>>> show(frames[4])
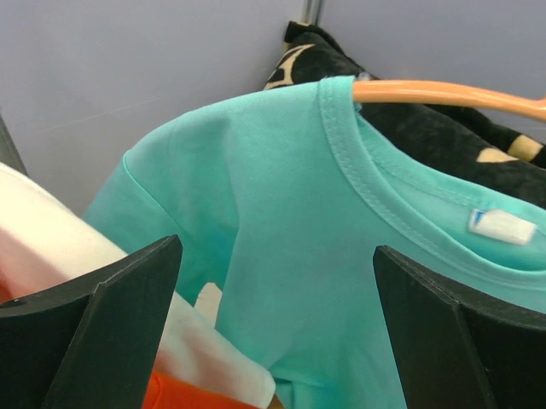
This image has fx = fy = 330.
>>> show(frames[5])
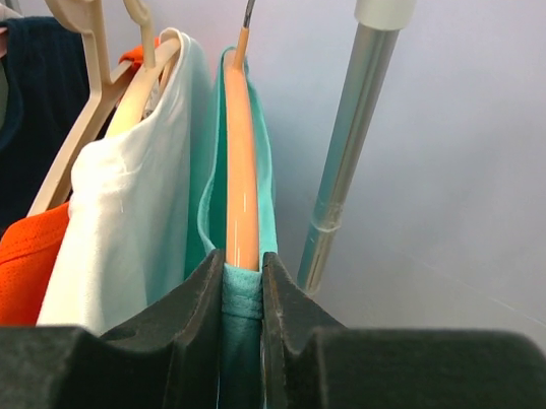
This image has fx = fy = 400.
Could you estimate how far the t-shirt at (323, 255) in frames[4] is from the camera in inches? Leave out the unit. 8
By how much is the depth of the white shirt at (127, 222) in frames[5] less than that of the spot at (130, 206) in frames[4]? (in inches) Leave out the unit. 2
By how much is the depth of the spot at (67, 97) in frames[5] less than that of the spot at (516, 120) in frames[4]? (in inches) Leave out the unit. 6
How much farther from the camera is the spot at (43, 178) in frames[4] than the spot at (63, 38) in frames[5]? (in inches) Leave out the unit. 6
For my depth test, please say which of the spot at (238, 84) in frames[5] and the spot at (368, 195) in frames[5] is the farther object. spot at (368, 195) in frames[5]
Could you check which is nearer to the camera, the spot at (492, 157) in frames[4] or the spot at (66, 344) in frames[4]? spot at (66, 344) in frames[4]
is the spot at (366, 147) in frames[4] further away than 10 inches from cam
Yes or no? no
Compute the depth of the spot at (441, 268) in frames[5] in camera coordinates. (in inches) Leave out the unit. 18
